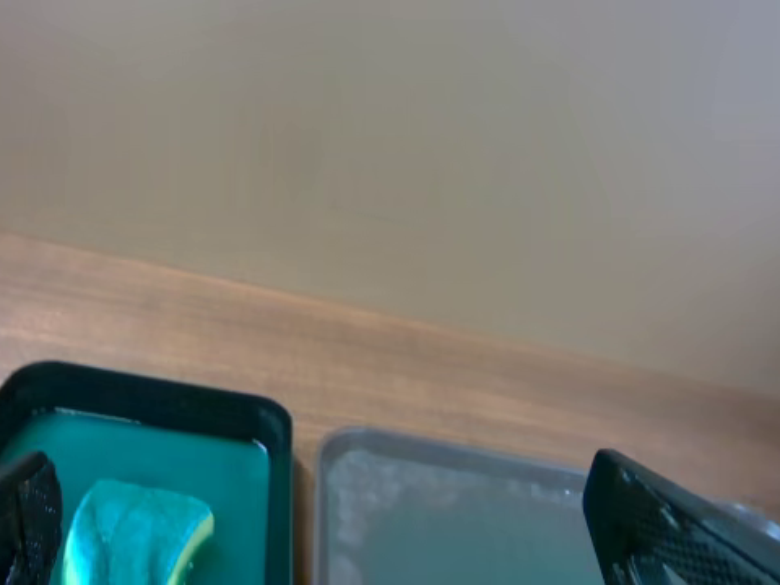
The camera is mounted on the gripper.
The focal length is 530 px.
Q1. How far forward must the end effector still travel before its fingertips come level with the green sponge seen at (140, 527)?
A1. 11.9 cm.

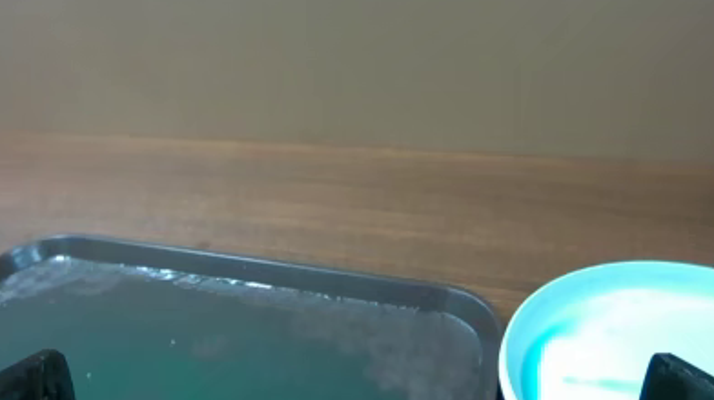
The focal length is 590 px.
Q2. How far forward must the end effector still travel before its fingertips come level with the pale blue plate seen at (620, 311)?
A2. 22.3 cm.

